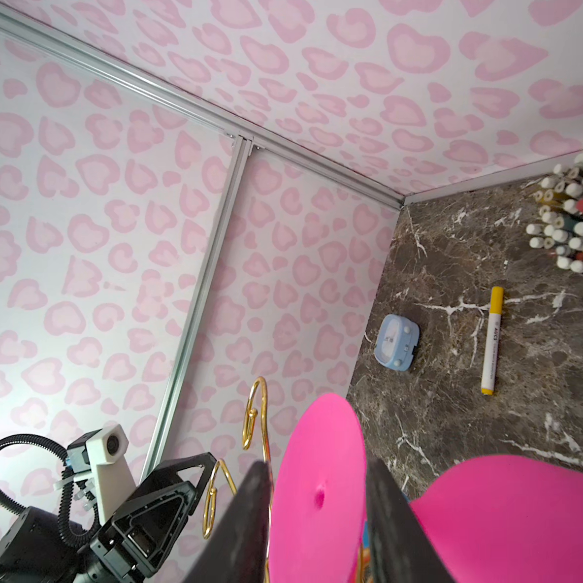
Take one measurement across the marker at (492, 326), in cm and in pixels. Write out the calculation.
Actual size ≈ 13.9 cm
Edge pixels: (486, 394), (497, 286)
Size in pixels = √((497 - 486)² + (394 - 286)²) = 109 px
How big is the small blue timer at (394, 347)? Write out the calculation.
Actual size ≈ 8.9 cm
Edge pixels: (388, 367), (404, 317)
Size in pixels = √((404 - 388)² + (367 - 317)²) = 52 px
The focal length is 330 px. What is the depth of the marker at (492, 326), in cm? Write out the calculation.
Distance from the camera = focal length · actual size / size in pixels = 330 · 13.9 / 109 = 42.1 cm
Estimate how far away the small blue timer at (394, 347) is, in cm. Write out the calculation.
Distance from the camera = focal length · actual size / size in pixels = 330 · 8.9 / 52 = 56.5 cm
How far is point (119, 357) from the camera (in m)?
0.712
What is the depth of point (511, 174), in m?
0.510
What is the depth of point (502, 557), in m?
0.136
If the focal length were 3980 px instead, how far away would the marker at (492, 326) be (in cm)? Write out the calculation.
Distance from the camera = focal length · actual size / size in pixels = 3980 · 13.9 / 109 = 507.5 cm
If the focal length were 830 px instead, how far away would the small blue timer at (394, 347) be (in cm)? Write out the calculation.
Distance from the camera = focal length · actual size / size in pixels = 830 · 8.9 / 52 = 142.1 cm
